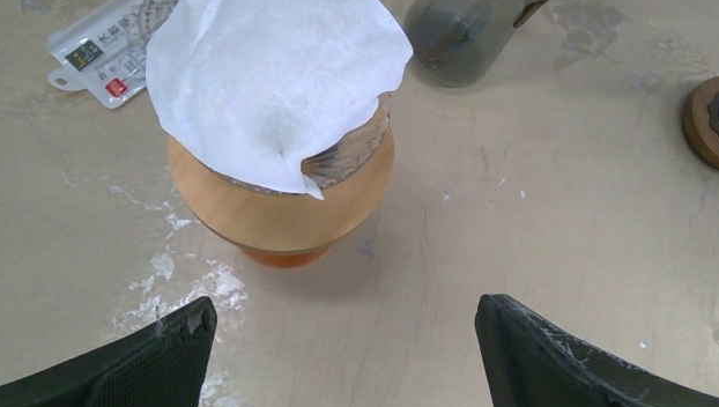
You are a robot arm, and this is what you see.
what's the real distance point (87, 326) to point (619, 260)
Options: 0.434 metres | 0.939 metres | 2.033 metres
0.434 metres
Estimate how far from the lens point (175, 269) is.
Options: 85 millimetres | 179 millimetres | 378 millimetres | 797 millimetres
378 millimetres
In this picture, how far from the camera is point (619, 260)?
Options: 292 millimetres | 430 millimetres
430 millimetres
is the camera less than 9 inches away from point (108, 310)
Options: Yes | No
No
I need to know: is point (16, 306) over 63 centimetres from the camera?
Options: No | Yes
No
